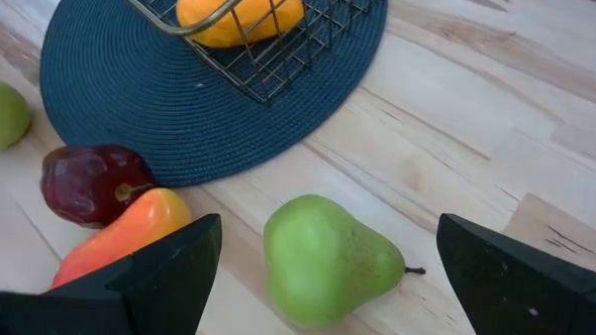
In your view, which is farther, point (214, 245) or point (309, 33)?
point (309, 33)

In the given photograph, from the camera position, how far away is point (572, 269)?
6.7cm

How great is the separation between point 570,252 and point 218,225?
0.720ft

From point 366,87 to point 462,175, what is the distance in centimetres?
10.3

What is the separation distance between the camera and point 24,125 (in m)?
0.326

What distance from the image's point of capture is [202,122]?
29.3 cm

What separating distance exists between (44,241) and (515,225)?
0.368m

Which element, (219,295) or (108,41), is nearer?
(219,295)

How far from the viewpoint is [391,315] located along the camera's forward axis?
0.208 meters

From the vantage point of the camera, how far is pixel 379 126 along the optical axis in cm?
25.9

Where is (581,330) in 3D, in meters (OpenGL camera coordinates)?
(0.050, -0.029, -0.056)

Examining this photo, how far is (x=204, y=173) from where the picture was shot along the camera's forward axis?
273 mm

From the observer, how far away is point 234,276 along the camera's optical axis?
0.238 meters

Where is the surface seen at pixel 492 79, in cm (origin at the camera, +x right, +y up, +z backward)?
(15.1, 6.9, -25.5)

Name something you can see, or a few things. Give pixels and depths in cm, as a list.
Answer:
- green pear (326, 256): 16.9 cm

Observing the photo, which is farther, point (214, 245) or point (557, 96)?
point (557, 96)

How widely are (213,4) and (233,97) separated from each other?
0.075 meters

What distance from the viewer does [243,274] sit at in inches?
9.34
